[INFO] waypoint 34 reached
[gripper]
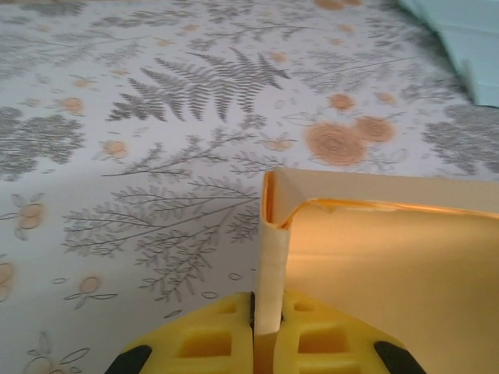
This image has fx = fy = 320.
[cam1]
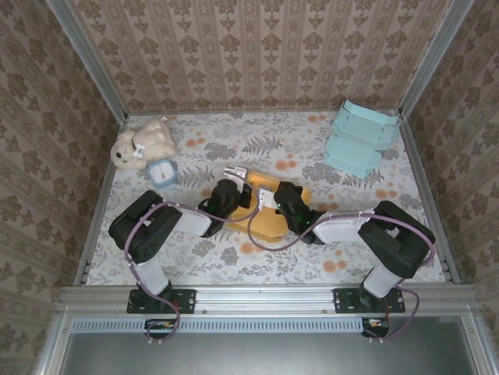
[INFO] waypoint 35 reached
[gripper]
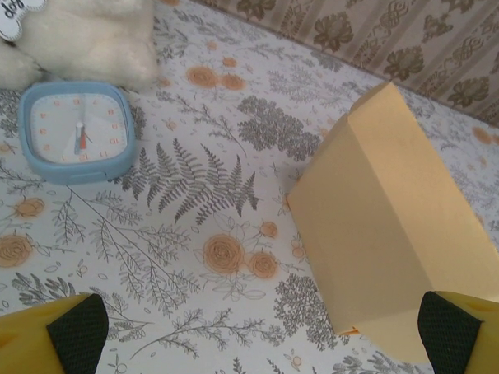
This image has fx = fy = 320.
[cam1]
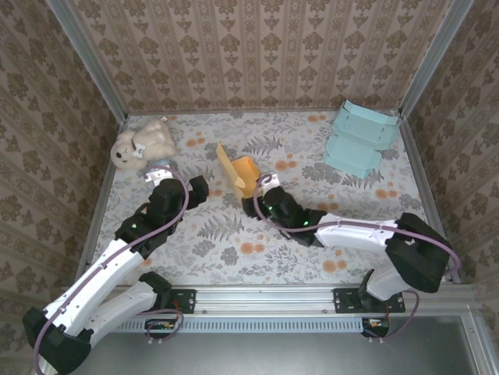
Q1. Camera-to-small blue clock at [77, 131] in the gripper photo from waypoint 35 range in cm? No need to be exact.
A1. 29 centimeters

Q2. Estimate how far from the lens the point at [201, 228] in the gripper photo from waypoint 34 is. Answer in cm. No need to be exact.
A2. 18 centimeters

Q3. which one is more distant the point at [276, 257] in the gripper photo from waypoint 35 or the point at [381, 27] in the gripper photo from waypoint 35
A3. The point at [381, 27] in the gripper photo from waypoint 35

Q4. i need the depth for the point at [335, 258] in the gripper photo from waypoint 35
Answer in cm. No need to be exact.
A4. 28 centimeters

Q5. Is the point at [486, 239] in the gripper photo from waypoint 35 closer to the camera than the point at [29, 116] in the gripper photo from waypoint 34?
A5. Yes

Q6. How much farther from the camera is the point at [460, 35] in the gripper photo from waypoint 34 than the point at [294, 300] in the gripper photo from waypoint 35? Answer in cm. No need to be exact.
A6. 7 centimeters

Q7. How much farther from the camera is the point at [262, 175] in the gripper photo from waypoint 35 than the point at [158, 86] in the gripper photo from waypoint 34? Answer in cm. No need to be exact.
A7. 11 centimeters

